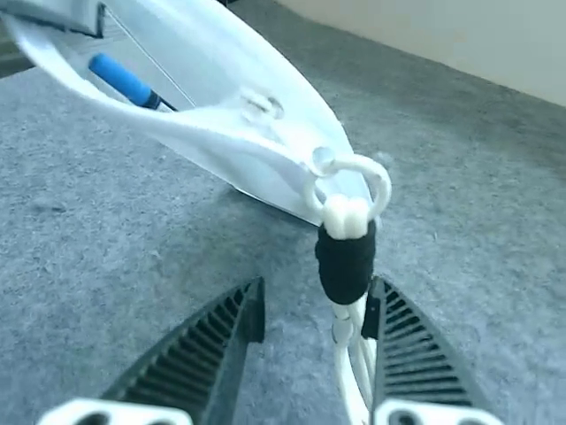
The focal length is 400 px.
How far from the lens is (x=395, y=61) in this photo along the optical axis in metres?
0.476

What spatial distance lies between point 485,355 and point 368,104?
27.2cm

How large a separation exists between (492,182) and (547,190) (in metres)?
0.041

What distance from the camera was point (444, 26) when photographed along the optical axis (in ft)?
1.472

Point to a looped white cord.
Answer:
(345, 260)

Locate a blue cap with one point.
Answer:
(122, 80)

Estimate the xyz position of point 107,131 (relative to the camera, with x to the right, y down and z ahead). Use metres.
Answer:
(-0.185, -0.081, 0.398)

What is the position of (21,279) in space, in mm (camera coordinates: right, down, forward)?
(-185, 45, 272)

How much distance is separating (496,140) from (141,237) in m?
0.313

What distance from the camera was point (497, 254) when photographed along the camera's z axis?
269 mm

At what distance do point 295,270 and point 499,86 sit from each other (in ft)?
1.051

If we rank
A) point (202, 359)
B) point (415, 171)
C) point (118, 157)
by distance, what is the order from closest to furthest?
point (202, 359), point (415, 171), point (118, 157)

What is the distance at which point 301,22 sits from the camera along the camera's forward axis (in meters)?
0.575

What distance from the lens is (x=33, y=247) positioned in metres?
0.293

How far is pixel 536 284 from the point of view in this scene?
0.251 metres

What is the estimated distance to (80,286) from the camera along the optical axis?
10.48 inches

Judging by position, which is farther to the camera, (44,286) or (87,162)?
(87,162)

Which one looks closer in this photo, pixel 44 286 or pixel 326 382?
pixel 326 382

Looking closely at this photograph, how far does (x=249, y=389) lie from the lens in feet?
0.699
